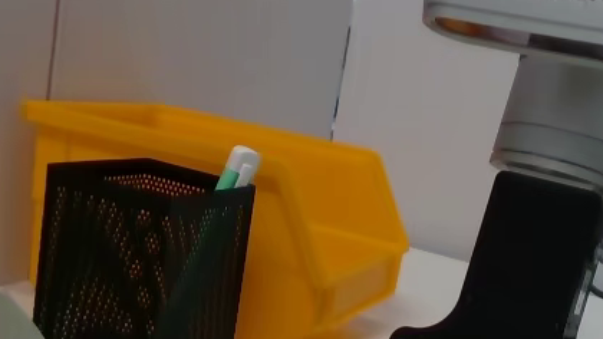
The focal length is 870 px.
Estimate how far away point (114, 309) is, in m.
0.406
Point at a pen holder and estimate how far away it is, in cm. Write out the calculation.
Pixel: (144, 247)
Opposite edges: (38, 276), (237, 304)
Size in pixels = sqrt((237 - 38)**2 + (304 - 276)**2) = 201 px
Actual size ~ 9.6 cm
Distance from the camera = focal length * actual size / size in pixels = 870 * 9.6 / 201 = 41.6 cm
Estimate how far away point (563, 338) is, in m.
0.291
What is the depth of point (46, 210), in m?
0.412
